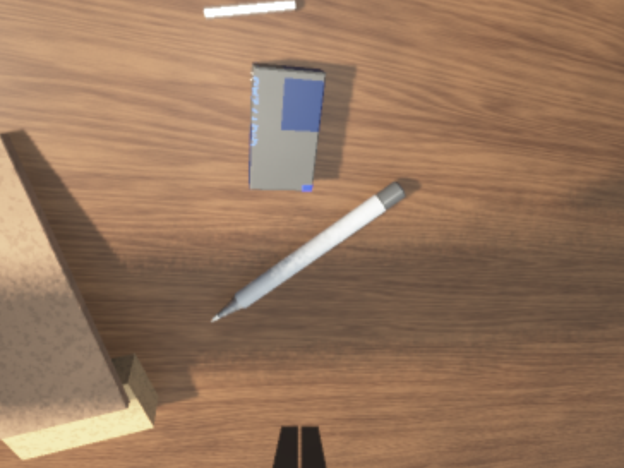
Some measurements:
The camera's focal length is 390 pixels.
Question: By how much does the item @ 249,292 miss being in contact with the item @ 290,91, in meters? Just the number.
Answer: 0.03

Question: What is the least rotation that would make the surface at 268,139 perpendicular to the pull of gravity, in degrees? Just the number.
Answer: 0

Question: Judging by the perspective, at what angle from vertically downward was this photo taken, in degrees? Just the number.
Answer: 32

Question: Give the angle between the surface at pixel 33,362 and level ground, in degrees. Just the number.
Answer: 10

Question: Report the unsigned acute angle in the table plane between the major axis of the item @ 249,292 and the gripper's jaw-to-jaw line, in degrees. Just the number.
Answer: 36

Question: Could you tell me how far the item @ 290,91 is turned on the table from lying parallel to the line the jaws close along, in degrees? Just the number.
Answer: 85

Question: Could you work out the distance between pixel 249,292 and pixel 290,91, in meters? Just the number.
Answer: 0.11

